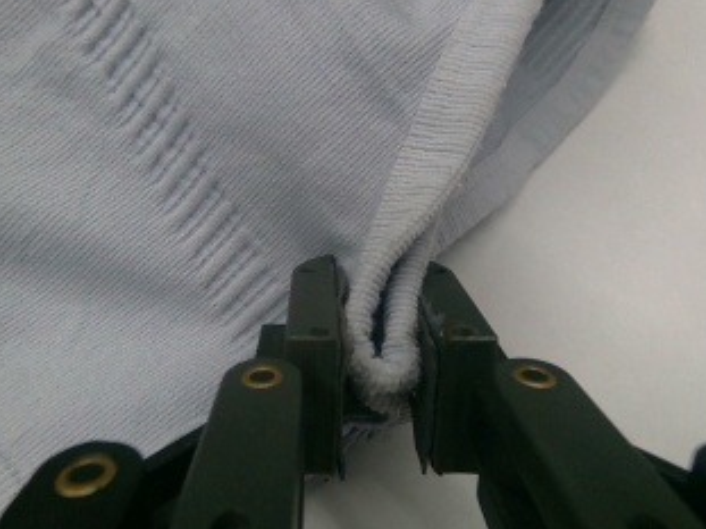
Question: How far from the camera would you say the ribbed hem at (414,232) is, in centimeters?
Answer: It's about 8.7 cm away.

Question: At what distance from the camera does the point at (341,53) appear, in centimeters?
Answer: That's 10.2 cm.

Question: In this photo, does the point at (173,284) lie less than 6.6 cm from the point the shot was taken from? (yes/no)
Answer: no

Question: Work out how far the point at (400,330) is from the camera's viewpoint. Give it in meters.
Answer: Roughly 0.084 m from the viewpoint.

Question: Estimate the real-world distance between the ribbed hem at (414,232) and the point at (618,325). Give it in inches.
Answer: My estimate is 2.8 in.

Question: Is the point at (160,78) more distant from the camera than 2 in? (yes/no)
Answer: yes

